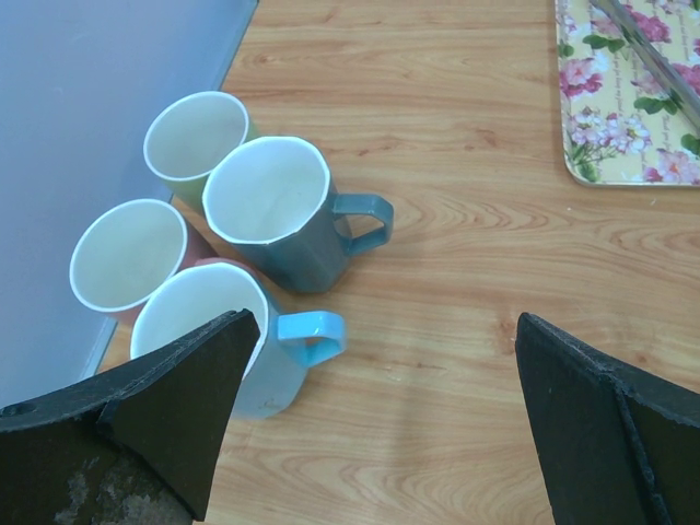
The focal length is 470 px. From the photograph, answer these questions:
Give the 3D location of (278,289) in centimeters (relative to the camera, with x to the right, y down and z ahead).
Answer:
(-5.8, 2.2, 39.5)

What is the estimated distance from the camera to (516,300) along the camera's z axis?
0.347 meters

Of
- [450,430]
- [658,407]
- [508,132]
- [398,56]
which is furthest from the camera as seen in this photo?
[398,56]

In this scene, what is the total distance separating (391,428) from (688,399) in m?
0.269

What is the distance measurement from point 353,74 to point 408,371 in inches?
12.12

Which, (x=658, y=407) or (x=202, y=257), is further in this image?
(x=202, y=257)

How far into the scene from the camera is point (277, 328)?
27.0 centimetres

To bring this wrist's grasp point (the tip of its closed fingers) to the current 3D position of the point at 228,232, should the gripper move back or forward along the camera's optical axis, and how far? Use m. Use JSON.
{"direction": "forward", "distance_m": 0.157}

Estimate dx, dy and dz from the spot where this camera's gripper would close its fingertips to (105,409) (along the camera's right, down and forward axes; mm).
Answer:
(-48, 4, -72)

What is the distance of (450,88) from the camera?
449 mm

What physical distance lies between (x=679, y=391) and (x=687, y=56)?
44.5cm

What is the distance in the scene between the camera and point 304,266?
321 mm

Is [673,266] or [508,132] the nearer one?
[673,266]

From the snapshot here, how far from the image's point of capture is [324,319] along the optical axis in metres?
0.268

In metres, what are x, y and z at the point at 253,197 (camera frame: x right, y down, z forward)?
(-0.068, -0.046, 0.339)

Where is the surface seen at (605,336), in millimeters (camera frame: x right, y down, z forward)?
(181, 53, 321)

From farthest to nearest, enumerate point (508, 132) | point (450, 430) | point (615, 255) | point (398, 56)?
point (398, 56) → point (508, 132) → point (615, 255) → point (450, 430)

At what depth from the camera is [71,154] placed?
1.378 ft

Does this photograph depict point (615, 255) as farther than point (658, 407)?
Yes

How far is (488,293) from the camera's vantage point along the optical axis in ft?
1.163

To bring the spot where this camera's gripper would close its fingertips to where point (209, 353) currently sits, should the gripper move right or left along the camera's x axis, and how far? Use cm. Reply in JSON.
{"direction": "left", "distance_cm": 4.4}

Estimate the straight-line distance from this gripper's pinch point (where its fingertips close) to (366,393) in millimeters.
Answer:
210

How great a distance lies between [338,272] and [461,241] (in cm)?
10.3

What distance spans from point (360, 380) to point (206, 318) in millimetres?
118

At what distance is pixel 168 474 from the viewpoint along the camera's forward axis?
98 mm

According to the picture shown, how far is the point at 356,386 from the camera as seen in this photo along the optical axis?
0.348 meters

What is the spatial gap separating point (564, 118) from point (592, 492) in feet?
1.244
